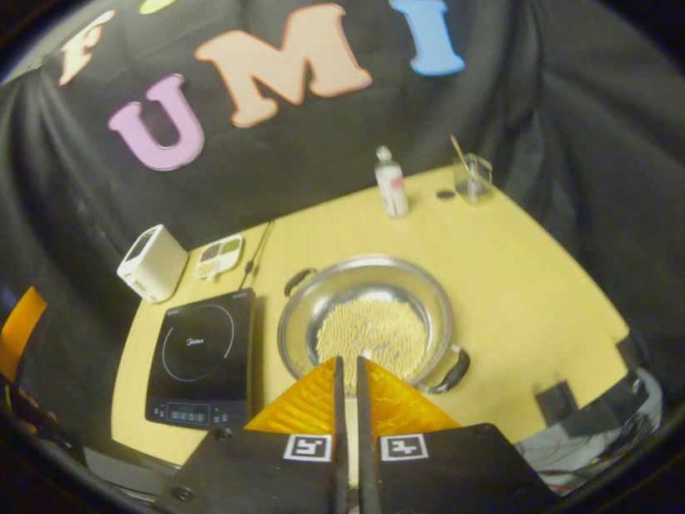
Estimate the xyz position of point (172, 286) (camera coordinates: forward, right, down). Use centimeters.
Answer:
(69.3, -51.8, 10.5)

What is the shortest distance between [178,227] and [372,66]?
0.805m

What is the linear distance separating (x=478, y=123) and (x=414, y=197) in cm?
35.5

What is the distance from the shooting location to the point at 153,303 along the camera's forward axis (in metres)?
0.696

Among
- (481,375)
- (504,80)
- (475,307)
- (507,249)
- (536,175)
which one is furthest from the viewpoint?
(536,175)

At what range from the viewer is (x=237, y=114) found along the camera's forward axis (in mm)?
557

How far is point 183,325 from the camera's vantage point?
1.648 ft

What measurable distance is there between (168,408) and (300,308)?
1.158ft

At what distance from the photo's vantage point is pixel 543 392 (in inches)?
9.53

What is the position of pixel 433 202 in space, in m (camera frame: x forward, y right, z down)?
(0.666, 0.241, -0.163)

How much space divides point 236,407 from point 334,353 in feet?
0.627

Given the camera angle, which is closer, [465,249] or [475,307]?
[475,307]

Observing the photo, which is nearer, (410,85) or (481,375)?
(481,375)

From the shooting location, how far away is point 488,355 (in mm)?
327

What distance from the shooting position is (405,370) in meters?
0.351

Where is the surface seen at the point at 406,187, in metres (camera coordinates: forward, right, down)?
(0.763, 0.193, -0.237)

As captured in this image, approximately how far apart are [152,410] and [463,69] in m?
1.202

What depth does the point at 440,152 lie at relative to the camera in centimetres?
72.5

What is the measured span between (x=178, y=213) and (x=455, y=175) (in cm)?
83.8

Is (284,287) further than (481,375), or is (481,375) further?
(284,287)

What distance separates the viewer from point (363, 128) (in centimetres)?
64.8

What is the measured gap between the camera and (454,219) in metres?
0.588

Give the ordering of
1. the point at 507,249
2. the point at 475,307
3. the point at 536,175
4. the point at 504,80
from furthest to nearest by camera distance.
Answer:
the point at 536,175
the point at 504,80
the point at 507,249
the point at 475,307
